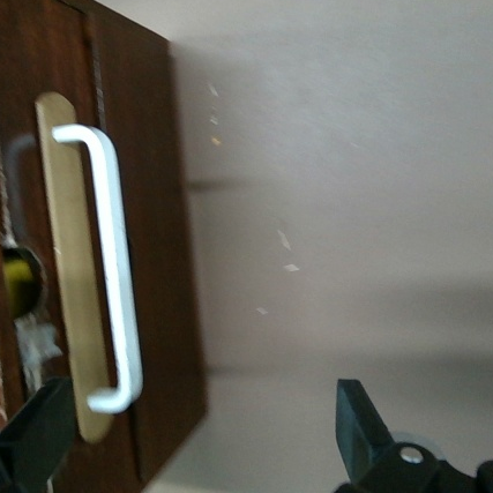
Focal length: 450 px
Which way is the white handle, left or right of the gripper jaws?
Left.
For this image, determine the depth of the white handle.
25.3 centimeters.
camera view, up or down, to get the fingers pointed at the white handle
Down.
